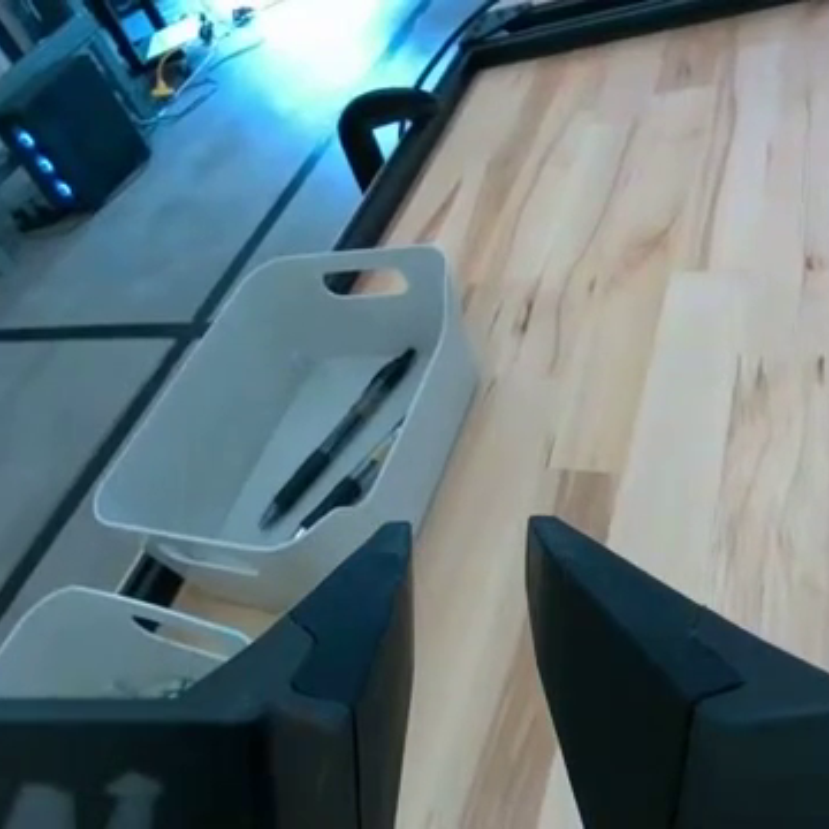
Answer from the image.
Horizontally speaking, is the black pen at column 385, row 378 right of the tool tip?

no

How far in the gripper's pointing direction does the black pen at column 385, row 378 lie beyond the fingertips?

13.5 in

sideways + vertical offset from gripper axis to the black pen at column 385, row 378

left: 0.7 in, down: 3.0 in

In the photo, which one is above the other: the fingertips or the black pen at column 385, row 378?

the black pen at column 385, row 378

